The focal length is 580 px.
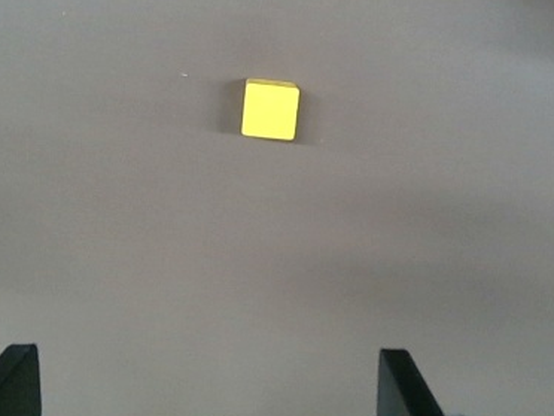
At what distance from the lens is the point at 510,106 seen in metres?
0.590

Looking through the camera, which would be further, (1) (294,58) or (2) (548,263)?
(2) (548,263)

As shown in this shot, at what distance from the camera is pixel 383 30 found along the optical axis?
0.560 metres

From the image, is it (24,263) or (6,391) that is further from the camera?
(24,263)

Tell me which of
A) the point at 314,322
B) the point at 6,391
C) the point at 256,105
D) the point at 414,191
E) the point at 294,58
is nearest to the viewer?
the point at 6,391

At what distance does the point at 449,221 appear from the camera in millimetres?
626

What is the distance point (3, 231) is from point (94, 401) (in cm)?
22.4

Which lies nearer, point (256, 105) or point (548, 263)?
point (256, 105)

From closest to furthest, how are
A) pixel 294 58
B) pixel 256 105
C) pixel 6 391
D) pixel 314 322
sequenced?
pixel 6 391, pixel 256 105, pixel 294 58, pixel 314 322

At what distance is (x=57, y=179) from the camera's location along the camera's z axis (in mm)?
591

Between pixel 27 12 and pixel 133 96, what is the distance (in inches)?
5.11

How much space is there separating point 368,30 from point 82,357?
0.472 m

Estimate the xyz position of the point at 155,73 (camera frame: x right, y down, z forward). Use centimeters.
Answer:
(-12.1, -13.4, 56.1)

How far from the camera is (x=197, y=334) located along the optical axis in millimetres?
655

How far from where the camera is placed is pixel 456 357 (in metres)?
0.677

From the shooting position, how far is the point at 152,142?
0.583 meters

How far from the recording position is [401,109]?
585 mm

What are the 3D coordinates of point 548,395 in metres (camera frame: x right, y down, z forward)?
(0.313, 0.215, 0.699)

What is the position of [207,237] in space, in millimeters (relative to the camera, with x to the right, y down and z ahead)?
(-74, 31, 619)

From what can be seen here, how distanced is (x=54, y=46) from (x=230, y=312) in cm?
33.5

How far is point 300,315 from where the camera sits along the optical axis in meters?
0.652

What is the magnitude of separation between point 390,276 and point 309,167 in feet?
0.502

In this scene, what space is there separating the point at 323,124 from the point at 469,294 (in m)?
0.252
